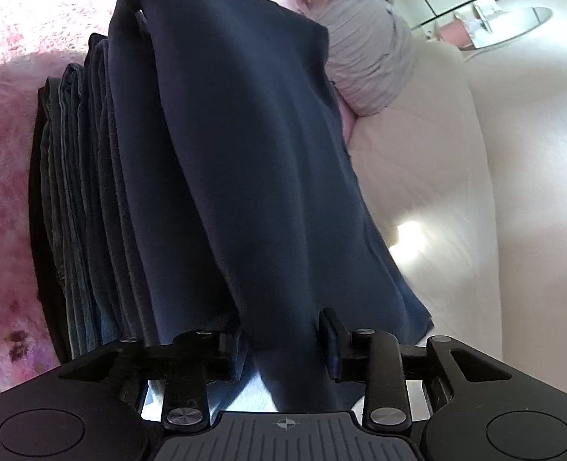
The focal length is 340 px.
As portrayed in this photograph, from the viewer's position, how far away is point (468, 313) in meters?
0.375

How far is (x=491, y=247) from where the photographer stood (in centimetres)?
46.0

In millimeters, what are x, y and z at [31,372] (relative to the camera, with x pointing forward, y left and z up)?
(233, 228, -128)

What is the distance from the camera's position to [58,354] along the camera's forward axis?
10.00 inches

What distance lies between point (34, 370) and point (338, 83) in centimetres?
80.1

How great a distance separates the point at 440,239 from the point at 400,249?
61mm

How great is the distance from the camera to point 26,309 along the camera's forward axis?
24.9cm

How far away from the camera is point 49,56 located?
31.3 cm

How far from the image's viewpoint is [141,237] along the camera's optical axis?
172mm

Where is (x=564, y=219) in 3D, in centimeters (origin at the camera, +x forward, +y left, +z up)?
(49.7, -53.2, 2.3)

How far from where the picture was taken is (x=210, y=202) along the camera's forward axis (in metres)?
0.134

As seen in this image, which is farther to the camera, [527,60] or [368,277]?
[527,60]

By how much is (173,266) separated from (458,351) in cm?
13.1

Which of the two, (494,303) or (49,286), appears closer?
(49,286)

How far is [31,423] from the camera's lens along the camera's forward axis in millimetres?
45

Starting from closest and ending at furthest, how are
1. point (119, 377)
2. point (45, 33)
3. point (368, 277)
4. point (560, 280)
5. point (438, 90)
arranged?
point (119, 377) < point (368, 277) < point (45, 33) < point (560, 280) < point (438, 90)

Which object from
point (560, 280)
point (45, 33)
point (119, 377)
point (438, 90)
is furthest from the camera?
point (438, 90)

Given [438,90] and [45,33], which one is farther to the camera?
[438,90]

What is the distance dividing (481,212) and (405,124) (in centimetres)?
28.5

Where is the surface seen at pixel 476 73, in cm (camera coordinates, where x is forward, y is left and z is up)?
(105.1, -72.0, 58.6)

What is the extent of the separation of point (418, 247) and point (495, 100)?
76.1 centimetres

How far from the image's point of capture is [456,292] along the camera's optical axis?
39.4 centimetres

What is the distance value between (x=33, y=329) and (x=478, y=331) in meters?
0.482
